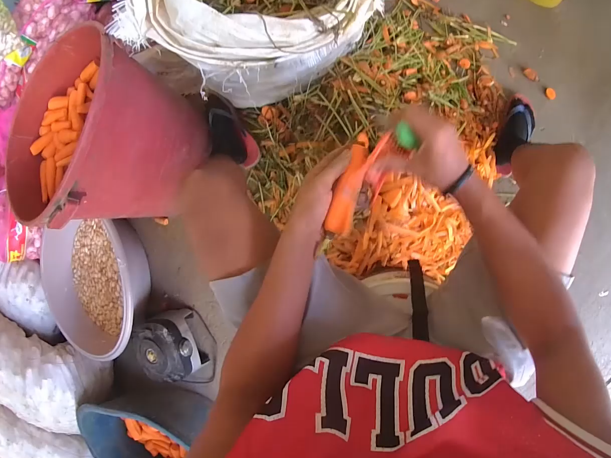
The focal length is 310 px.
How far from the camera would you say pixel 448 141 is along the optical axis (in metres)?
0.326

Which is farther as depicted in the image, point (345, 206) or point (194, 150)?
point (194, 150)

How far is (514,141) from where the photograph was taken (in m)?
0.706

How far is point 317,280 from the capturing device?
46.5cm

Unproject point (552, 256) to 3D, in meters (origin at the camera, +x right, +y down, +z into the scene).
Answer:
(0.321, 0.040, 0.310)

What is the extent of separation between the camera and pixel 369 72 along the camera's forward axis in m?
0.631

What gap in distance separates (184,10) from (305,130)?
0.413 m

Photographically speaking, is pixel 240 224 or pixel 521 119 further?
pixel 521 119

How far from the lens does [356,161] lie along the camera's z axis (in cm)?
39.0

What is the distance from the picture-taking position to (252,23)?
1.251 ft

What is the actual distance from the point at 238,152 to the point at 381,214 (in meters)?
0.476

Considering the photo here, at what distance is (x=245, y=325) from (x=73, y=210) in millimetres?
412

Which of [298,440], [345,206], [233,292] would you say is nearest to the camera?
[298,440]

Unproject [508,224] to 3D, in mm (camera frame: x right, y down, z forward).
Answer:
(237, -3, 307)

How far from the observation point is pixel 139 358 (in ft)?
2.705

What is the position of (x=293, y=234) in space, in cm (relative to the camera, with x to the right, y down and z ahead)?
(-1.6, 0.6, 40.1)

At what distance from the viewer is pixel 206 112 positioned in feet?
3.025

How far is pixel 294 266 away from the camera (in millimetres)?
394

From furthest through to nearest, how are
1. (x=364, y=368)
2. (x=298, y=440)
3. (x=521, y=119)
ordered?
(x=521, y=119) > (x=364, y=368) > (x=298, y=440)

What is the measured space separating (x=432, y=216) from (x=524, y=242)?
0.393 metres

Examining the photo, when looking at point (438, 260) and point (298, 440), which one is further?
point (438, 260)

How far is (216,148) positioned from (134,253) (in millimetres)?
440

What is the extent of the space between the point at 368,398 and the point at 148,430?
1098mm
